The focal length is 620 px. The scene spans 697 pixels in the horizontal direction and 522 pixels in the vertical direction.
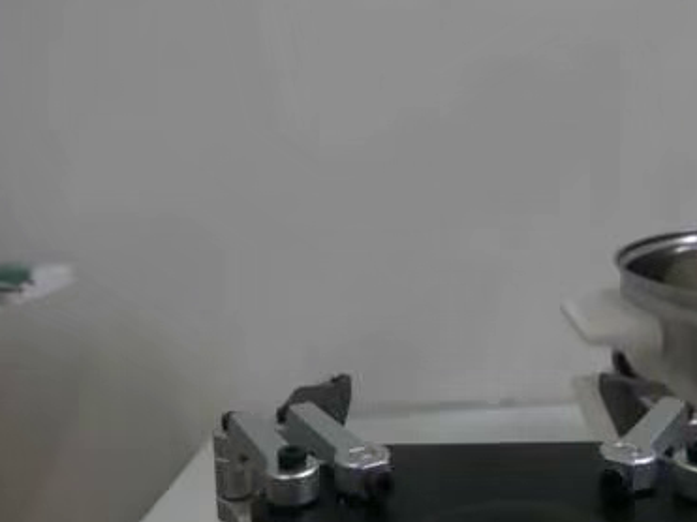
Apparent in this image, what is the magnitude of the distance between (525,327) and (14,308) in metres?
0.598

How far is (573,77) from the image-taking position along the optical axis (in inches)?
24.75

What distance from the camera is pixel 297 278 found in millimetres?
726

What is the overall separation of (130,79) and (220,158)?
0.427ft

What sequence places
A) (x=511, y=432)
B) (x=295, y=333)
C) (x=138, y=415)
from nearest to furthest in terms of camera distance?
(x=511, y=432), (x=295, y=333), (x=138, y=415)

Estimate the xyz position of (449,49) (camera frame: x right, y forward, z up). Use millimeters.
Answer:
(109, 647, 227)

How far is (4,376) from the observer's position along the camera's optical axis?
81.0cm

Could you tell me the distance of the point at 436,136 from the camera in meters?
0.667

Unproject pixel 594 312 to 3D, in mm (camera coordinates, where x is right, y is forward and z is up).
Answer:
(154, 369, -32)

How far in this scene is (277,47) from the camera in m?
0.682

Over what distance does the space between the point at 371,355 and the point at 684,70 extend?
471 mm

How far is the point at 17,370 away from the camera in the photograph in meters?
0.807

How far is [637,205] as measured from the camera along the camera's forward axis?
641 millimetres

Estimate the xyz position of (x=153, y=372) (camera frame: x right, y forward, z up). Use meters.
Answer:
(-0.226, 0.778, -0.131)

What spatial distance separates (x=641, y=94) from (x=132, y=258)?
0.601 meters

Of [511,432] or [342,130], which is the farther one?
[342,130]

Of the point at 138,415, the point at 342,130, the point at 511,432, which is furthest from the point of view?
the point at 138,415

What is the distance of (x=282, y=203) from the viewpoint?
71.3 centimetres

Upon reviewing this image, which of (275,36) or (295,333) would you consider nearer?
(275,36)

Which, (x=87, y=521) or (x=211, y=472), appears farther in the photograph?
(x=87, y=521)

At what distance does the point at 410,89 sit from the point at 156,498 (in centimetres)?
58.1

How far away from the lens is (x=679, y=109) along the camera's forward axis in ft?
2.015

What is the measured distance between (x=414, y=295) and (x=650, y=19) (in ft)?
1.296
